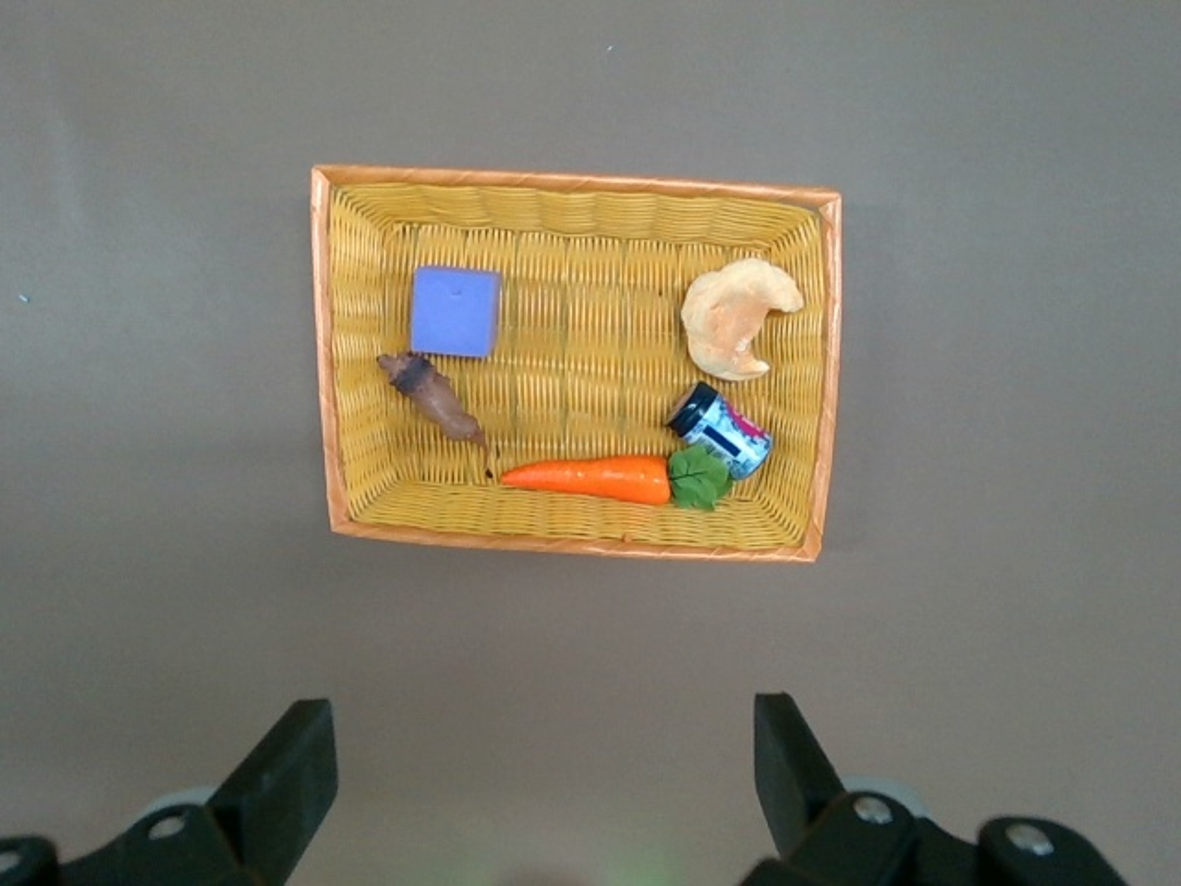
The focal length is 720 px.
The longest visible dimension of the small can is 0.081 m.
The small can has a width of 0.037 m.
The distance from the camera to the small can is 0.566 m.
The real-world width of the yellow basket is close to 0.394 m.
